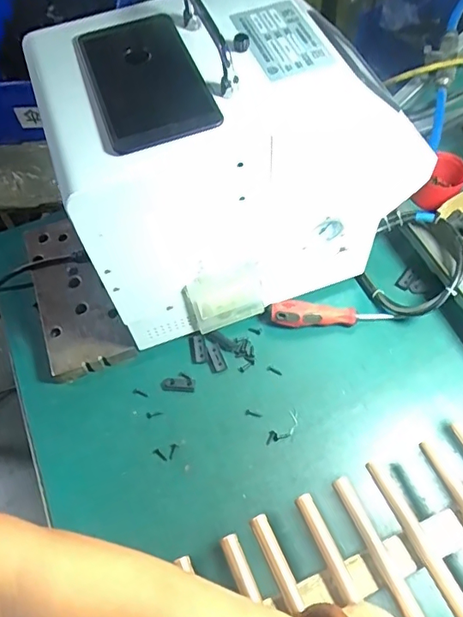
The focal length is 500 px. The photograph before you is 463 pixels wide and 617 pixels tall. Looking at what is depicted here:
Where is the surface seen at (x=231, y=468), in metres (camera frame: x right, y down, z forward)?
(0.000, 0.175, 0.546)

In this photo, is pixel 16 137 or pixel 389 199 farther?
pixel 16 137

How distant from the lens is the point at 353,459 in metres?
0.542

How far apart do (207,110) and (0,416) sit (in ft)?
4.361

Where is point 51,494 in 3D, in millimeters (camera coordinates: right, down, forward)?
(-200, 207, 555)

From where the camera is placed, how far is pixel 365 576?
441 mm

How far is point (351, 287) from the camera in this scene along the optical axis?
64.1 centimetres

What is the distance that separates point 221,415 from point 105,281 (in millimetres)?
210

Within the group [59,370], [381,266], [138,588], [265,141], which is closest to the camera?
[138,588]

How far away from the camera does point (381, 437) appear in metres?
0.558

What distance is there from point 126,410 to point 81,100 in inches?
13.35

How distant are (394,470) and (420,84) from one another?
477 millimetres

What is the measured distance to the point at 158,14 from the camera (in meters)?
0.446

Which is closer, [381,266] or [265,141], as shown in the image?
[265,141]

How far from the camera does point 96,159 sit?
0.390m

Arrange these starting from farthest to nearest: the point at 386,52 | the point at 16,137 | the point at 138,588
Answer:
the point at 386,52 > the point at 16,137 > the point at 138,588

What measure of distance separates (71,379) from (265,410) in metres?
0.239

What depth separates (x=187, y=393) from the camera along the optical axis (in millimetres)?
595

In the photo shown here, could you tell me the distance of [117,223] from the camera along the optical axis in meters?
0.413

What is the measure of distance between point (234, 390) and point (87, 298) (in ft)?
0.737

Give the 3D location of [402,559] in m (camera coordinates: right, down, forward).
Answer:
(0.153, 0.225, 0.446)

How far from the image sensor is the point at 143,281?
491 mm
